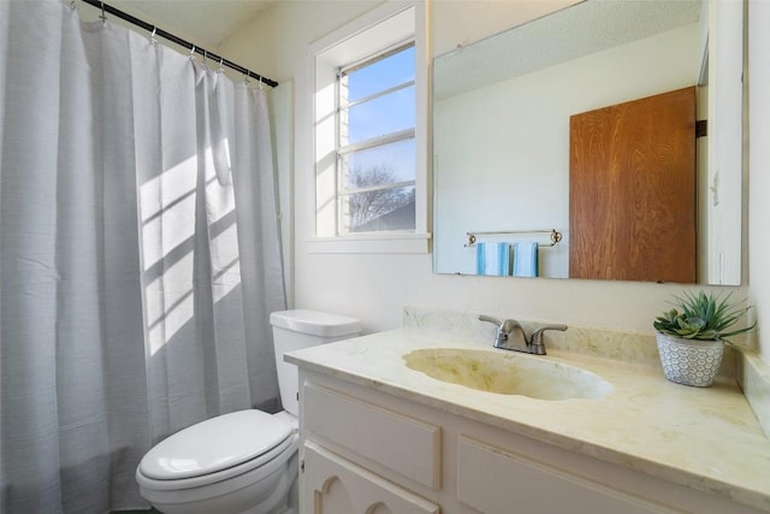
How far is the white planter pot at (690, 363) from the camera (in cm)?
77.5
